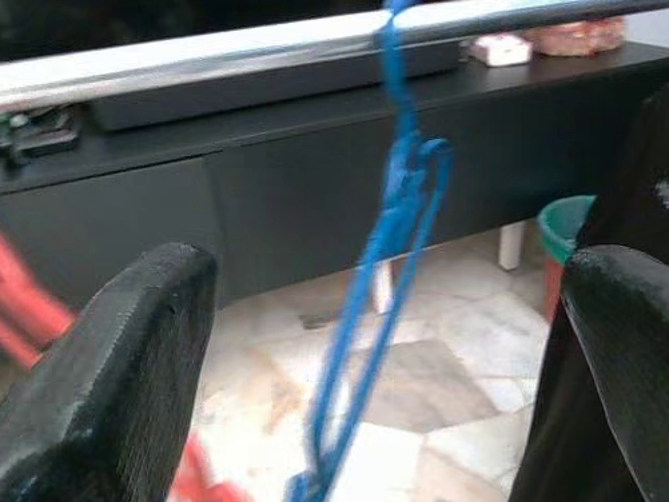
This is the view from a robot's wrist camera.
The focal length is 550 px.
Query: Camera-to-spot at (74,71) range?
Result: approximately 26.4 centimetres
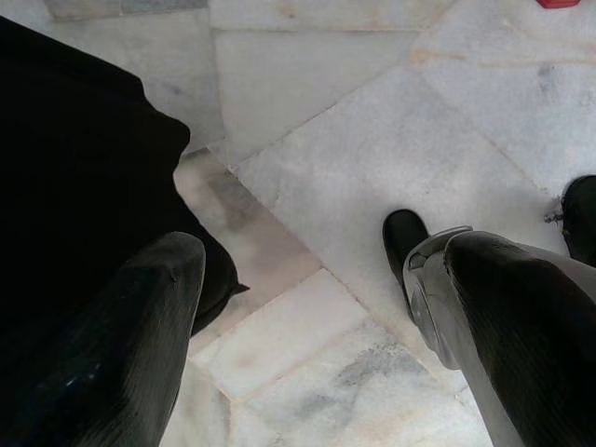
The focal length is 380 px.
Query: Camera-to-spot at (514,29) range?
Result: approximately 58.1 centimetres
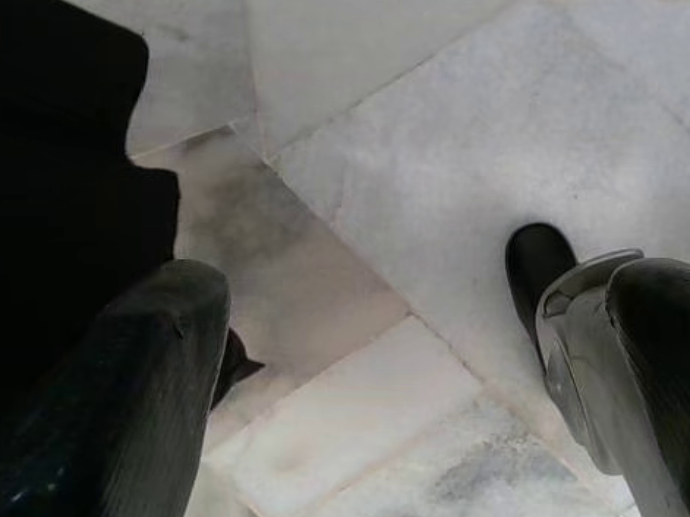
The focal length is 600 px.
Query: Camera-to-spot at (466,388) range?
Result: approximately 62.9 centimetres
